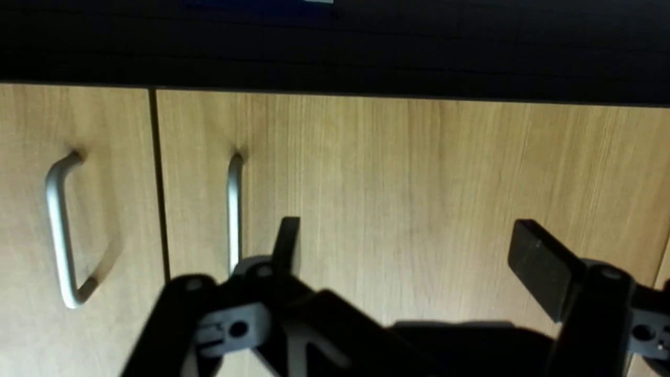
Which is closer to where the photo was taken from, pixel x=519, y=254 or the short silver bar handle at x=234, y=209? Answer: Pixel x=519, y=254
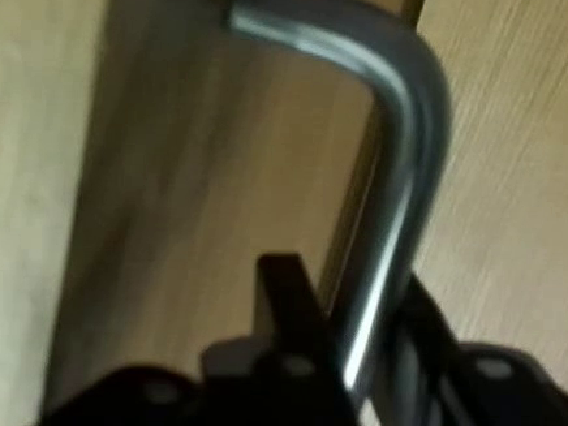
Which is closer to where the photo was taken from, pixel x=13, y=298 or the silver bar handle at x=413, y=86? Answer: Pixel x=13, y=298
